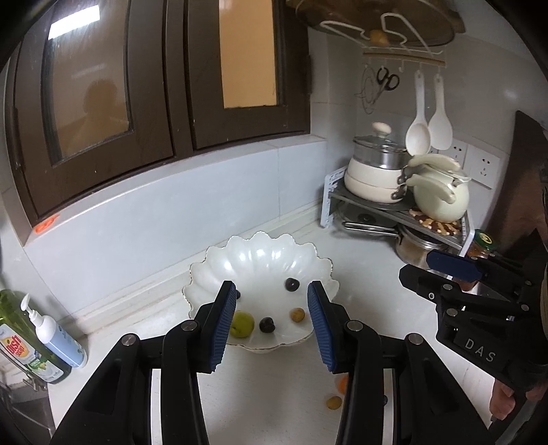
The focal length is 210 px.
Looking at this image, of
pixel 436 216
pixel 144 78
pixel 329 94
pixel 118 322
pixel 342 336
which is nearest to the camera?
pixel 342 336

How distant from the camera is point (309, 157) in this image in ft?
1.76

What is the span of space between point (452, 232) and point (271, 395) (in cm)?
50.1

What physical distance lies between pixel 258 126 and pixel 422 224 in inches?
17.96

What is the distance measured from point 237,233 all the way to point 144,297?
265 mm

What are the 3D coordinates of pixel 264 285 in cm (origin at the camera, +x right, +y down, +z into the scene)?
(-1.5, 11.3, 43.9)

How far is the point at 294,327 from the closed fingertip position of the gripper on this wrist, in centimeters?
25.3

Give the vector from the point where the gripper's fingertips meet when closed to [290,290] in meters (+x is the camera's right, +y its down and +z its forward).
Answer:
(0.038, 0.082, 0.284)

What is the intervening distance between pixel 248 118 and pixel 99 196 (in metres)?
0.37

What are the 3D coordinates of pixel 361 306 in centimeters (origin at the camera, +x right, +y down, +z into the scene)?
(18.4, 15.1, 38.5)

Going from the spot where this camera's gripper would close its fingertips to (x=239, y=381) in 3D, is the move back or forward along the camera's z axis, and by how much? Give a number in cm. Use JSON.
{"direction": "forward", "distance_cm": 14.3}

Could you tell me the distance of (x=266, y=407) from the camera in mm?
235

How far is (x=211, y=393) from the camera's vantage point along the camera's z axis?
0.827 feet

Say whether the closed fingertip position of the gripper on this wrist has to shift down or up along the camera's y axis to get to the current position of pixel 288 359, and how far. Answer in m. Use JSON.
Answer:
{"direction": "down", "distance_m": 0.178}

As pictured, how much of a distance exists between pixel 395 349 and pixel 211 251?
420mm

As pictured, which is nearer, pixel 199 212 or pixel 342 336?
pixel 342 336

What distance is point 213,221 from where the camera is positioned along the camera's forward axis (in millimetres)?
439

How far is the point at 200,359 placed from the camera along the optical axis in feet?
0.20

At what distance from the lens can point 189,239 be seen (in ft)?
1.37

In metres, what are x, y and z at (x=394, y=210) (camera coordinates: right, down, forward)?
(0.292, -0.053, 0.438)

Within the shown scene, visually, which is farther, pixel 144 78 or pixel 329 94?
pixel 329 94

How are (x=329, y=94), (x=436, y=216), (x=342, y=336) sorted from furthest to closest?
(x=329, y=94), (x=436, y=216), (x=342, y=336)

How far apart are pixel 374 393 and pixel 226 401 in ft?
1.02

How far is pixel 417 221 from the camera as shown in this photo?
0.41m

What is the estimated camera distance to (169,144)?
0.36 metres

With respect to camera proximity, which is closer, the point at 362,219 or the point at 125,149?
the point at 125,149

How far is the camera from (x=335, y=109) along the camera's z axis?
51.2 centimetres
